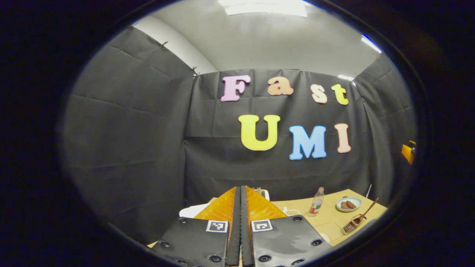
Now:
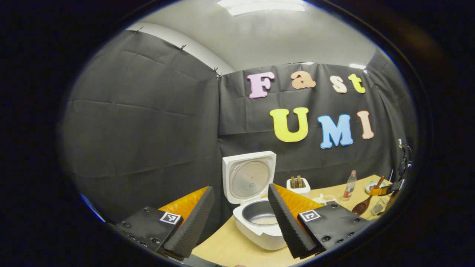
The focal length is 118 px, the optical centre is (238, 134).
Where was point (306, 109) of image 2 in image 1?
[278, 118]
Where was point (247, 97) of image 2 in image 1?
[218, 100]
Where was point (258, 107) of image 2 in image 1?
[228, 111]
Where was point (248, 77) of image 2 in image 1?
[224, 79]
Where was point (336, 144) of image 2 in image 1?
[307, 156]
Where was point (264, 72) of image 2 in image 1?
[240, 75]
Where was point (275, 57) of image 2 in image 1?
[262, 62]
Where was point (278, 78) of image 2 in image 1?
[254, 83]
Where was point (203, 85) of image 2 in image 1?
[177, 83]
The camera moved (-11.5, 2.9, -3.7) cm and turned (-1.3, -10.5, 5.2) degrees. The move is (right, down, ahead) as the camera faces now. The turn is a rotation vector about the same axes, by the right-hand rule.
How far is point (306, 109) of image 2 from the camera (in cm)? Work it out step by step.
In image 1: (278, 118)
Lens distortion: too large to triangulate
Depth by eye ~ 88.0 cm
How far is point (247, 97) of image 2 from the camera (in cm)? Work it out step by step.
In image 1: (218, 100)
Lens distortion: too large to triangulate
Depth by eye ~ 111.7 cm
